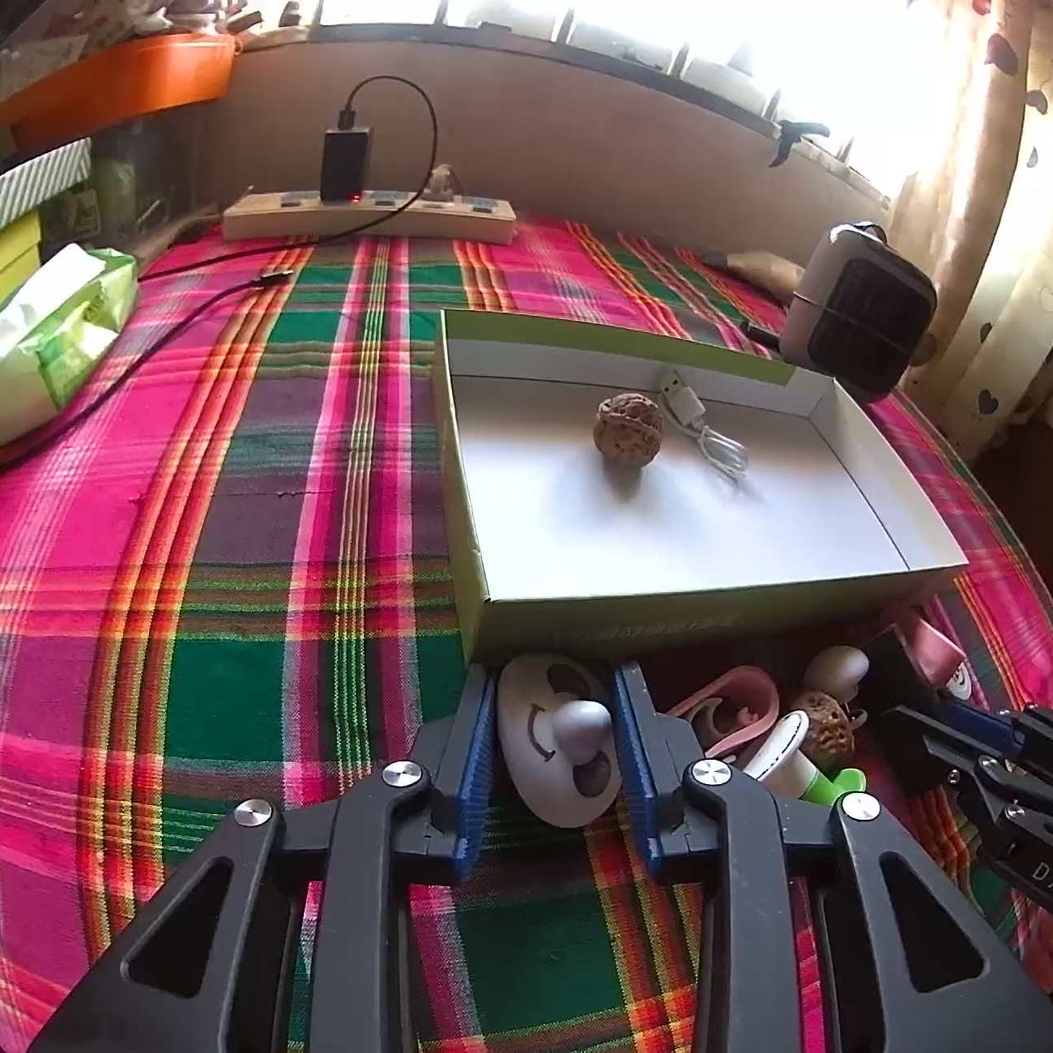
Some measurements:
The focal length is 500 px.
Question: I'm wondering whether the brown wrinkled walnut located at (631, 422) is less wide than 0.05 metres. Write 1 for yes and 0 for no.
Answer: 1

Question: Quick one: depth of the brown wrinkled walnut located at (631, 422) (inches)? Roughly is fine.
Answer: 7 inches.

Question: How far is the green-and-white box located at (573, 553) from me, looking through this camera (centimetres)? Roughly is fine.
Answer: 17 centimetres.

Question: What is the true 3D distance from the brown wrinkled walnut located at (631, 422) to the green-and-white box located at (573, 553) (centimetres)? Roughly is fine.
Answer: 6 centimetres.

